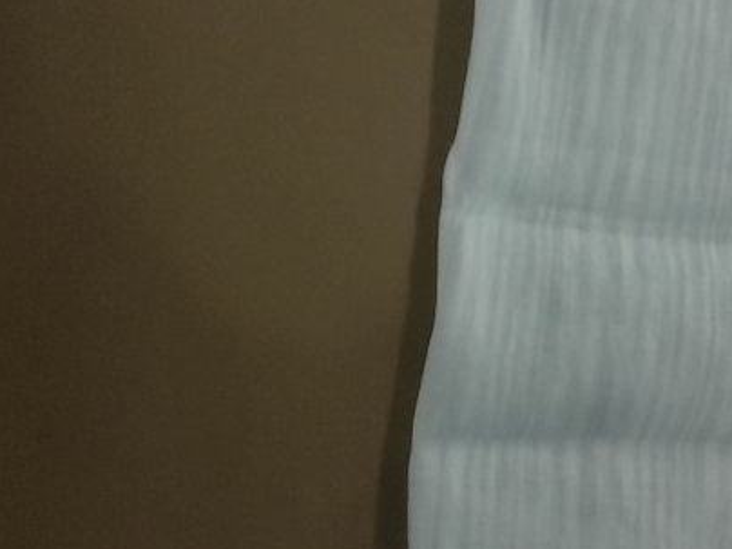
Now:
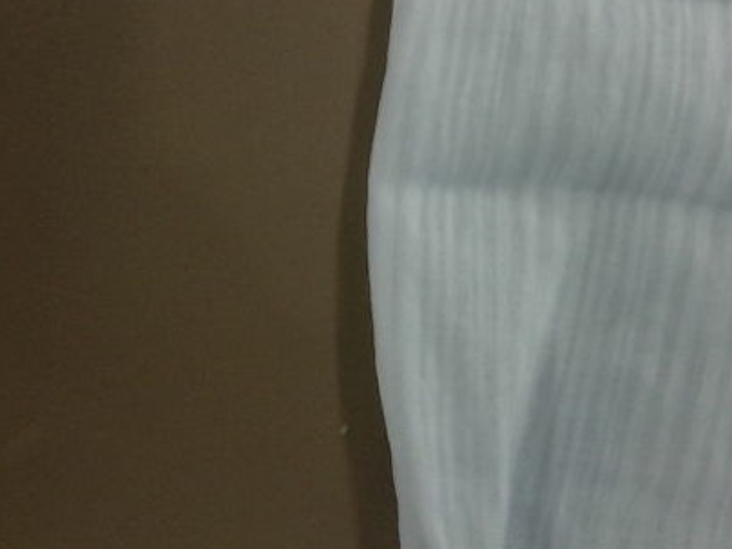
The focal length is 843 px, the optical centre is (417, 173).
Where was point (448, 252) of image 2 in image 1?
[496, 509]
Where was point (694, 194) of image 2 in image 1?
[728, 436]
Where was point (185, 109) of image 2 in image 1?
[227, 370]
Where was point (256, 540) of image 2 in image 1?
out of view
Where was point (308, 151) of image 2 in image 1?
[352, 407]
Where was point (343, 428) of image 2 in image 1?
out of view
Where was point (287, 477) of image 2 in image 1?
out of view
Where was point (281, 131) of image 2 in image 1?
[325, 388]
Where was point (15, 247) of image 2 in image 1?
[50, 520]
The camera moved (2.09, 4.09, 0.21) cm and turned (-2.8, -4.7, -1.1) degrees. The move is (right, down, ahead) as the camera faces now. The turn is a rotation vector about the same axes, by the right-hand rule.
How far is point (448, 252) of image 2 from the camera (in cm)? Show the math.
In image 1: (496, 509)
Lens distortion: small
With the camera's turn undone = (496, 509) rotated by (2.8, 4.7, 1.1) degrees = (558, 468)
Disparity in y = 468 - 252 = 216 px
Pixels from centre = 468 - 173 = 295 px
Depth = (focal length * move down - pixels from centre * move ahead) / disparity = (843 * 4.09 - 295 * 0.21) / 216 = (3447.87 - 61.95) / 216 = 3385.92 / 216 = 15.7 cm
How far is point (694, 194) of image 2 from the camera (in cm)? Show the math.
In image 1: (728, 436)
Lens distortion: small
With the camera's turn undone = (728, 436) rotated by (2.8, 4.7, 1.1) degrees = (799, 406)
Disparity in y = 406 - 194 = 212 px
Pixels from centre = 406 - 173 = 233 px
Depth = (focal length * move down - pixels from centre * move ahead) / disparity = (843 * 4.09 - 233 * 0.21) / 212 = (3447.87 - 48.93) / 212 = 3398.94 / 212 = 16.0 cm
